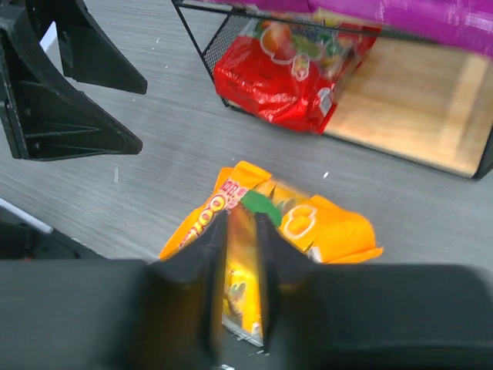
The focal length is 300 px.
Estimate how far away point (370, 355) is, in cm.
2.9
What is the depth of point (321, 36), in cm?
33.2
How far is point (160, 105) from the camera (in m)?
0.443
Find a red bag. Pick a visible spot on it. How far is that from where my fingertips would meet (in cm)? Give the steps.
Where the fingertips would meet: pixel (242, 221), depth ≈ 14.9 cm
Red bag: pixel (283, 71), depth ≈ 32.1 cm
Forward = object depth - fingertip depth = 32.1 - 14.9 = 17.2 cm
Right of the fingertips ≈ 4.1 cm
Down from the fingertips ≈ -13.9 cm
Total distance = √(forward² + right² + down²) = √(17.2² + 4.1² + (-13.9)²) = 22.5 cm
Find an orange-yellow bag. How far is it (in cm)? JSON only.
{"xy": [333, 234], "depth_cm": 23.8}
